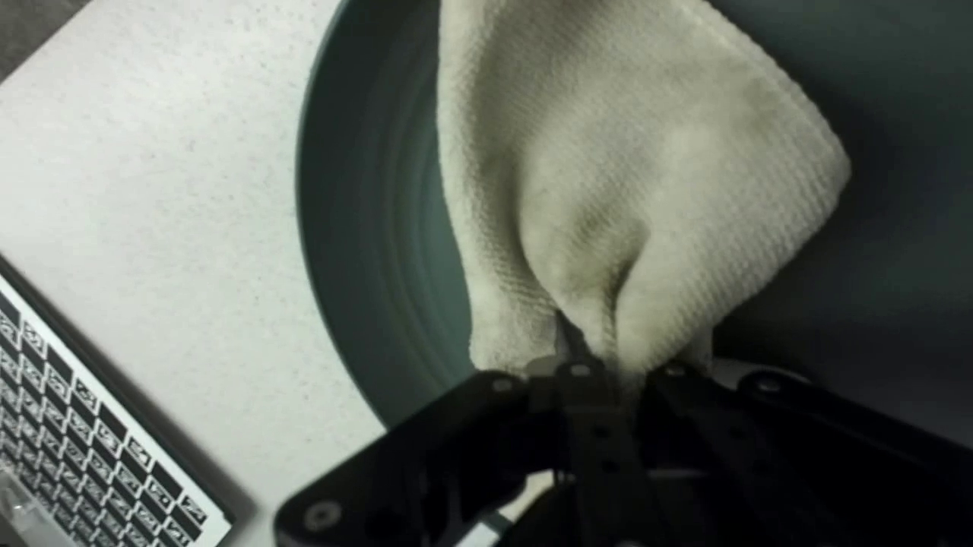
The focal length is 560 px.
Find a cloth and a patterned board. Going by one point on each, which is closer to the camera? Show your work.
Cloth: pixel (654, 160), depth ≈ 14.9 cm
Patterned board: pixel (91, 441), depth ≈ 46.2 cm
Compare the depths: 14.9 < 46.2
Closer to the camera: cloth
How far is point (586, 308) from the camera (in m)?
0.152
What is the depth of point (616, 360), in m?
0.142
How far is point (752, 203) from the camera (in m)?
0.134
